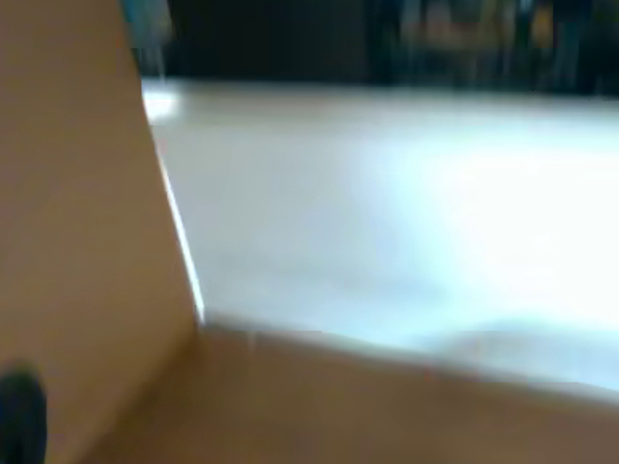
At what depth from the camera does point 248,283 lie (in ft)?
2.795

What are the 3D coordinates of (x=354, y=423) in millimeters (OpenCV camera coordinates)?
(62, 255, 705)

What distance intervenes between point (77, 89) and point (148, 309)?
33.0 cm

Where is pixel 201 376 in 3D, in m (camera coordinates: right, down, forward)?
(-0.158, 0.217, 0.820)

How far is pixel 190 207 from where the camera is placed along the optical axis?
0.822 metres

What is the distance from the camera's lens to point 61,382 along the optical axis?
27.34 inches

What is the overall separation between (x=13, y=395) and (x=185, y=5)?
926 mm

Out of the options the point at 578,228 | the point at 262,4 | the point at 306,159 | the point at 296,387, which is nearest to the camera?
the point at 578,228

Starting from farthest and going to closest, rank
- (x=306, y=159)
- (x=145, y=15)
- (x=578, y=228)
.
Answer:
(x=145, y=15), (x=306, y=159), (x=578, y=228)

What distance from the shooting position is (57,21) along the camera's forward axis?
2.034ft

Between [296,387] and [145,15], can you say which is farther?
[145,15]

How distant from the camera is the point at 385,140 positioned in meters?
0.620

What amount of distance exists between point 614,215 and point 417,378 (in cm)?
36.2

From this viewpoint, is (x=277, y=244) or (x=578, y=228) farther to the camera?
(x=277, y=244)

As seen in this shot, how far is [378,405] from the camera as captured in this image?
725 mm

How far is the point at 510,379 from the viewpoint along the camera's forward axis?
719 mm

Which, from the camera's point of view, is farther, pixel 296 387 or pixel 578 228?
pixel 296 387

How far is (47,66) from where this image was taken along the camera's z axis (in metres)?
0.619

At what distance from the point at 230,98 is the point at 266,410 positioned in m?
0.439

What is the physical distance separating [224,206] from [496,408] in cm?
47.8

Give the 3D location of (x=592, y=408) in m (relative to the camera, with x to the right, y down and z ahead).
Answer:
(0.377, 0.237, 0.660)

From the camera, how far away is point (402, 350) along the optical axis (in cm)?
78.0

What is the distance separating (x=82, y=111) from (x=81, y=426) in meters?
0.406
